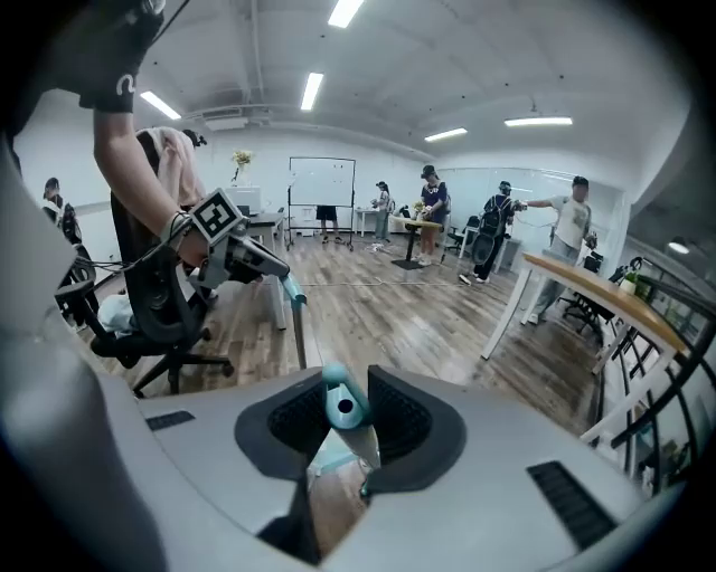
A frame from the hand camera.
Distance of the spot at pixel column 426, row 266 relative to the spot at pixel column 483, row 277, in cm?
Somewhere around 95.3 centimeters.
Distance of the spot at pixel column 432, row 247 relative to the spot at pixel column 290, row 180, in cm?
Somewhere around 287.0 centimeters.
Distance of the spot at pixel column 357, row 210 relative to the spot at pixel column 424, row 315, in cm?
Somewhere around 411.4 centimeters.
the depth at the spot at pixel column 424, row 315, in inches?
Depth: 56.8 inches.
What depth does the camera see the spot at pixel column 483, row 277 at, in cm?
Approximately 231.9 centimeters.
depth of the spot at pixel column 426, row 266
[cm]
The depth is 274.8 centimeters.
